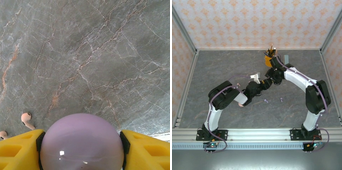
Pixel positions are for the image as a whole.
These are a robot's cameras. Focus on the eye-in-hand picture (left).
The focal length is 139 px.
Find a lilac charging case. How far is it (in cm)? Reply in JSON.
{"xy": [81, 150], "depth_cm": 7.4}
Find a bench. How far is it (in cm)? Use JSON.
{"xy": [109, 53], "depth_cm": 16.2}
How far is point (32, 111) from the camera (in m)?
0.238
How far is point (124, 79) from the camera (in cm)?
16.2
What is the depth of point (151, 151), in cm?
7.0
